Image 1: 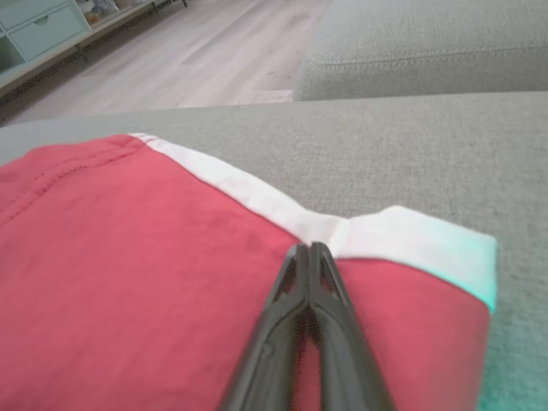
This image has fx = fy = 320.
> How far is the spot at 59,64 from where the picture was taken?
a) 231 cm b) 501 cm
a) 231 cm
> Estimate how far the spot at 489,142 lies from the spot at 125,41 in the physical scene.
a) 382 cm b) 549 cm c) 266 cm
c) 266 cm
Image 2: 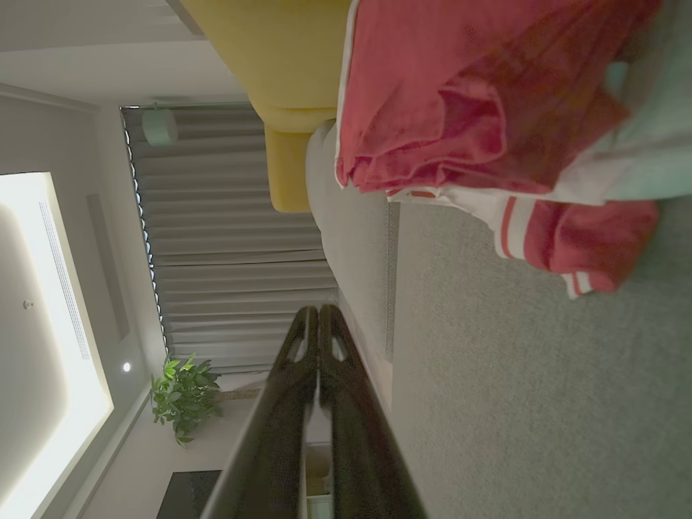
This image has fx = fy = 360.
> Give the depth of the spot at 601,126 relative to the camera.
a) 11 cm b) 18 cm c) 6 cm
a) 11 cm
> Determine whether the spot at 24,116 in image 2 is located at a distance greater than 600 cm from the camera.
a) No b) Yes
a) No
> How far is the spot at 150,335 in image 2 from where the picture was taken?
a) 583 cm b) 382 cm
b) 382 cm
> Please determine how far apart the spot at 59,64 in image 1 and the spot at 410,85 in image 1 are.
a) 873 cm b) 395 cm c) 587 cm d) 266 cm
d) 266 cm
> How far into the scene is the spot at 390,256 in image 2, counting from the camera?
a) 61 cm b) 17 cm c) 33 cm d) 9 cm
a) 61 cm
